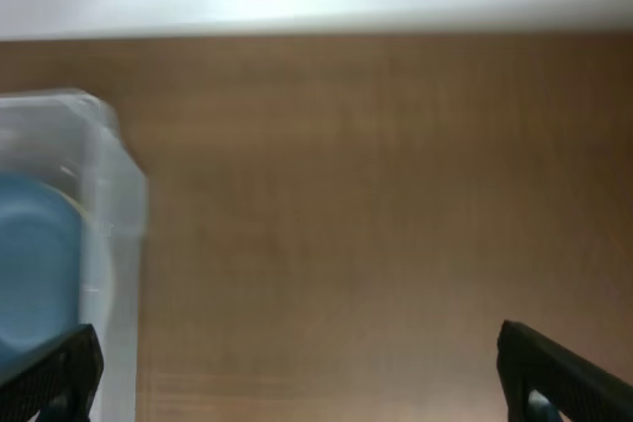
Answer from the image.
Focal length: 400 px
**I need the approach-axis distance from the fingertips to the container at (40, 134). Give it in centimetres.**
roughly 26.7 cm

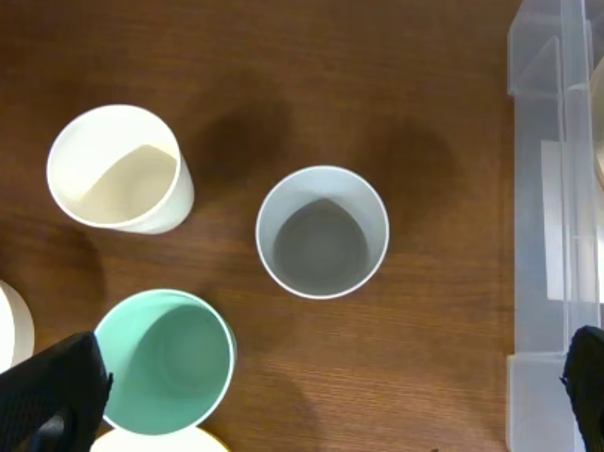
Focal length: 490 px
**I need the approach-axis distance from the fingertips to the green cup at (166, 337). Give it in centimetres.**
roughly 18.1 cm

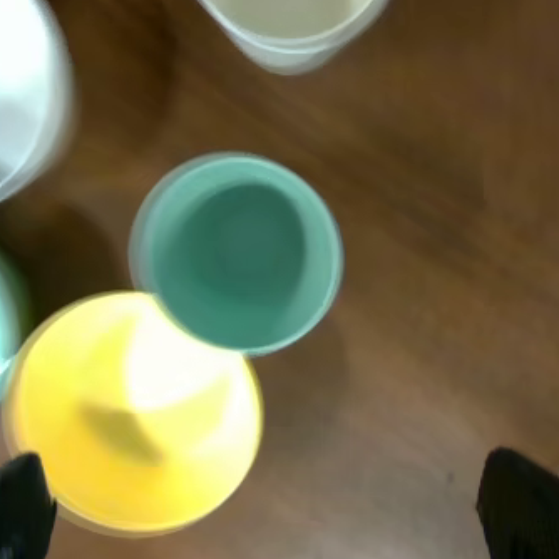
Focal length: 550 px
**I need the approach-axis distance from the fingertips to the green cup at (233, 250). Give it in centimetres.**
roughly 19.3 cm

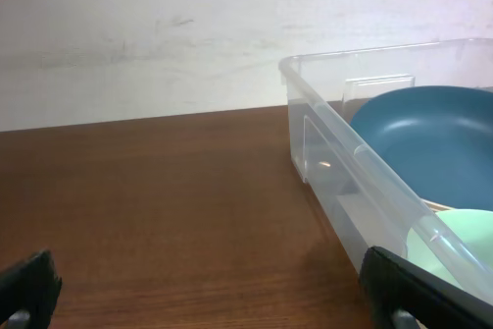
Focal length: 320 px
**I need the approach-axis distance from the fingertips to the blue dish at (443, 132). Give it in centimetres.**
roughly 28.8 cm

